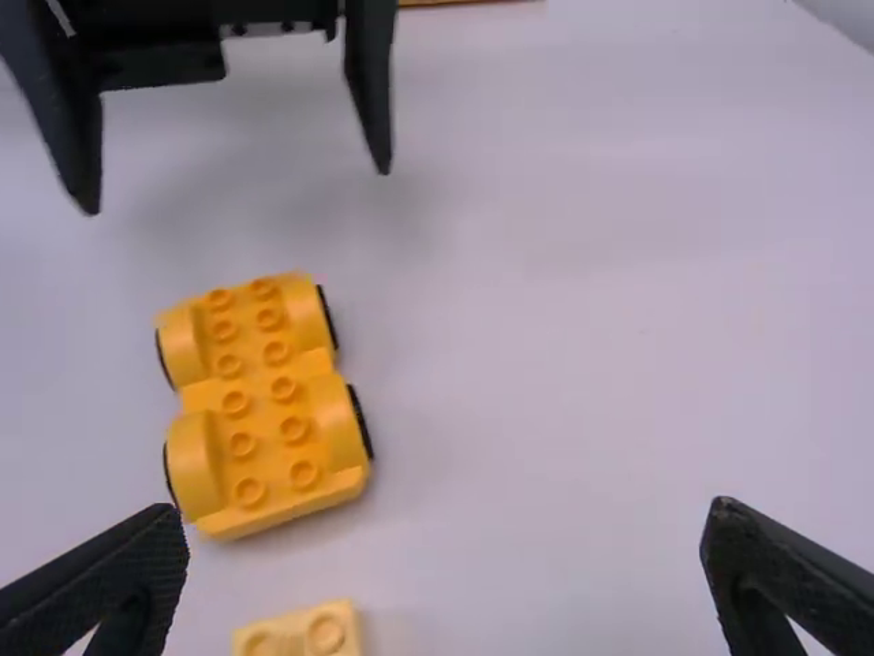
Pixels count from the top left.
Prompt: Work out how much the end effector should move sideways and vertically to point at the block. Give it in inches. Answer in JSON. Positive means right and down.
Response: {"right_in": -1.4, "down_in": 2.2}

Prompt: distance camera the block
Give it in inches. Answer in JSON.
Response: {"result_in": 5.4}

